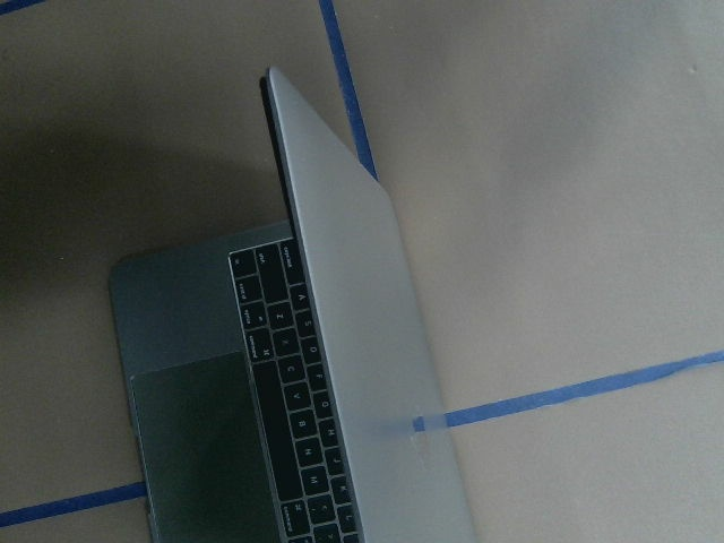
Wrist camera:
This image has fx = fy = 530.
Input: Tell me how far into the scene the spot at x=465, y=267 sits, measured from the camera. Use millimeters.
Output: 370 mm
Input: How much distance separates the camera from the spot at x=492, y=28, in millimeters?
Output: 387 mm
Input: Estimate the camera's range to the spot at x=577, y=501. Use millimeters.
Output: 345 mm
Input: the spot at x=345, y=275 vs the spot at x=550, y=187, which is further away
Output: The spot at x=550, y=187
